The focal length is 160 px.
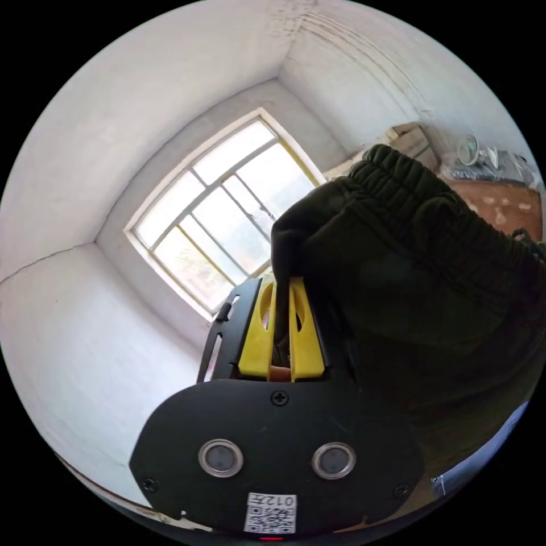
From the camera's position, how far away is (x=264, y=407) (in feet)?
0.144

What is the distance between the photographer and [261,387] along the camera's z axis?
5.0cm

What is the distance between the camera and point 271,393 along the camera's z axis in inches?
1.90
